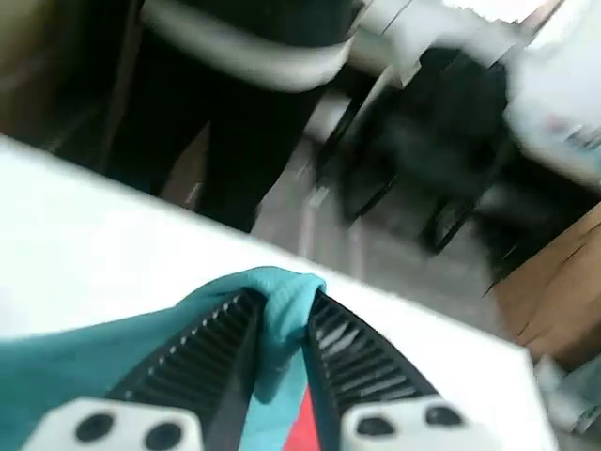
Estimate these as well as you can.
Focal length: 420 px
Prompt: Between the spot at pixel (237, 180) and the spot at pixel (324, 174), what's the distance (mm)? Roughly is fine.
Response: Approx. 1224 mm.

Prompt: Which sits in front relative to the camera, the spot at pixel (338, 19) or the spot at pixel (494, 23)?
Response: The spot at pixel (338, 19).

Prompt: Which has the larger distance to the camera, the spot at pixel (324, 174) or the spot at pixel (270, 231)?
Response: The spot at pixel (324, 174).

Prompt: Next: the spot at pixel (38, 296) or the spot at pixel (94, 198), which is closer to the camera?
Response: The spot at pixel (38, 296).

